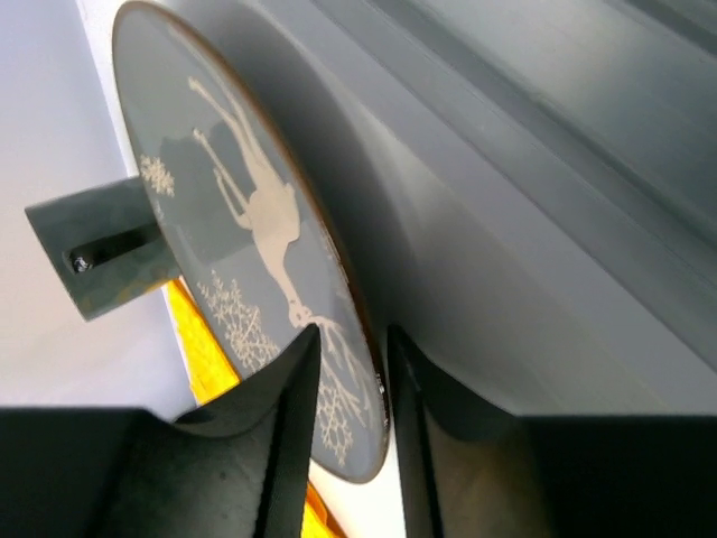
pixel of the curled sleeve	Not in this picture
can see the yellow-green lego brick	No
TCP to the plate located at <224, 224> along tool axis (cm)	5.8
